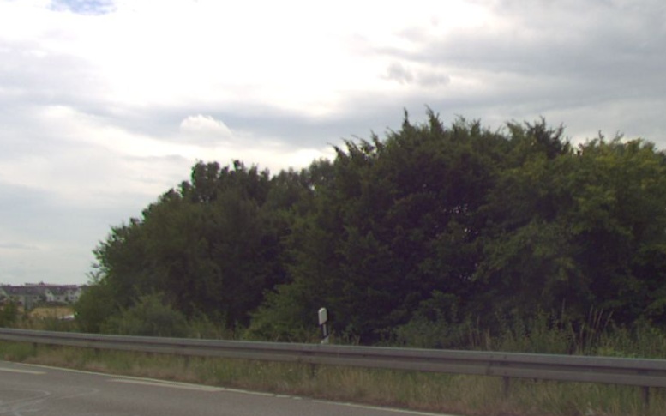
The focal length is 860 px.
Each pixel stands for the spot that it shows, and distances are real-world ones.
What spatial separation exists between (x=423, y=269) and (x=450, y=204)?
2714 millimetres

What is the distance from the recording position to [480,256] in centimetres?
2087

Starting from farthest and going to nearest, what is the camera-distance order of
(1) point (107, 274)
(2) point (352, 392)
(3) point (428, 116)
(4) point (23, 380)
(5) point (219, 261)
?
1. (5) point (219, 261)
2. (1) point (107, 274)
3. (3) point (428, 116)
4. (4) point (23, 380)
5. (2) point (352, 392)

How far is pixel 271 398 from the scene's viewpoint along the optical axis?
502 inches

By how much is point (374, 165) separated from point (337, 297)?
12.4 ft

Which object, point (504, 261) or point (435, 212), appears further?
point (435, 212)

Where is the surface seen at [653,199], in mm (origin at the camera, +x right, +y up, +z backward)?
(7933, 215, -20631)

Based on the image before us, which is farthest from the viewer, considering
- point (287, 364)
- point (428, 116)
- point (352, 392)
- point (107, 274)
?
point (107, 274)

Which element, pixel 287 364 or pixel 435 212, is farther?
pixel 435 212

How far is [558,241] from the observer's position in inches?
769

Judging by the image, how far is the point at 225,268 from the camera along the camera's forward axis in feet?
109

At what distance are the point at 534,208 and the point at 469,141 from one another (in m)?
4.48

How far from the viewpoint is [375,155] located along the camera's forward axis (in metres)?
24.4

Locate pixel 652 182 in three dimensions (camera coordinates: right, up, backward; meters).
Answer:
(7.53, 0.60, -19.68)

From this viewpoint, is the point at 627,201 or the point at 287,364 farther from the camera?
the point at 627,201

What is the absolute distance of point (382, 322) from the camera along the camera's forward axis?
21.5 meters

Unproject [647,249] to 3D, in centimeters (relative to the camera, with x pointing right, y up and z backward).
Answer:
(734, -91, -1941)

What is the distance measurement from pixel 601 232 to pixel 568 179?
151 centimetres

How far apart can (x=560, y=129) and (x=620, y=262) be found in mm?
7611

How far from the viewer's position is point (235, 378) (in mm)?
14673

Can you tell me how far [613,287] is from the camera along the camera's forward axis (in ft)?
65.7

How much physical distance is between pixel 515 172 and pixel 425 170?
301 centimetres

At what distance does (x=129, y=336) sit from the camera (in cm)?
2214
